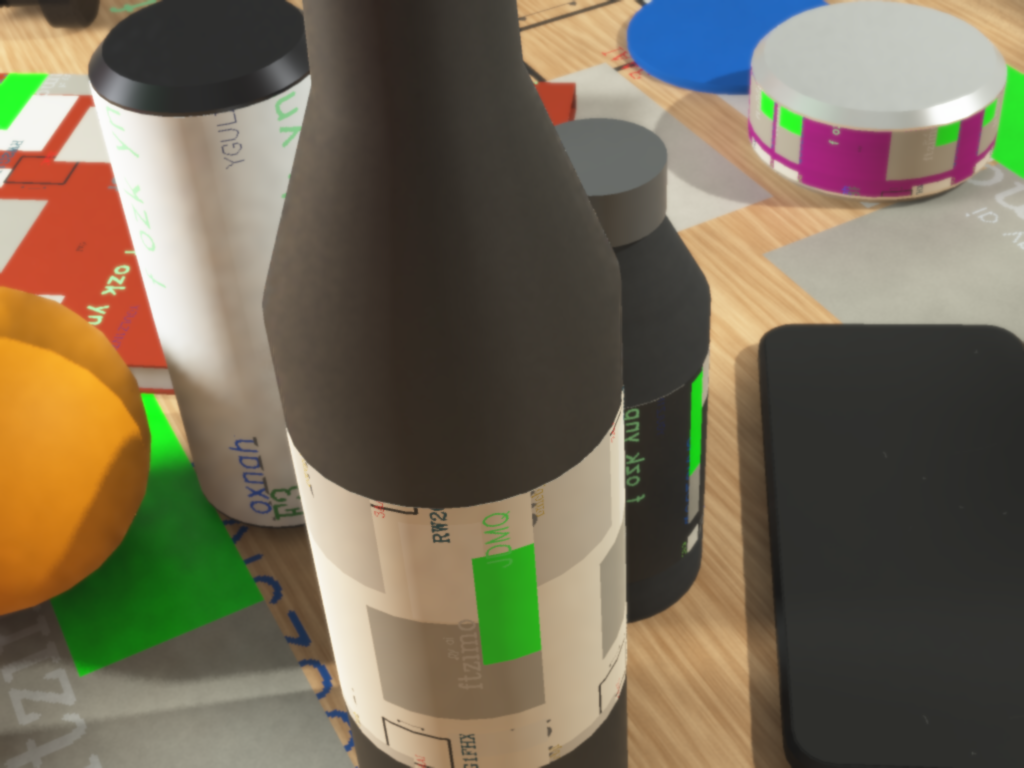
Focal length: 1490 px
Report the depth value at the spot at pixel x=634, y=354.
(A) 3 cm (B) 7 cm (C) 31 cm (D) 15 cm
(C)

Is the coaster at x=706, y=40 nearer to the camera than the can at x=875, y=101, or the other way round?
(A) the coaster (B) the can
(B)

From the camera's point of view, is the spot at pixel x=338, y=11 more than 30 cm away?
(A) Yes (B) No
(B)

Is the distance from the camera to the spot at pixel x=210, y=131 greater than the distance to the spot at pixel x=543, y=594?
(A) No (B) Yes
(B)

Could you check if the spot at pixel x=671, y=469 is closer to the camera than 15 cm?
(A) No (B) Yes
(A)

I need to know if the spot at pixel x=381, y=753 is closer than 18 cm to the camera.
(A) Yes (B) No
(B)

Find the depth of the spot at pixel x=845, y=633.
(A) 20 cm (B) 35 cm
(B)

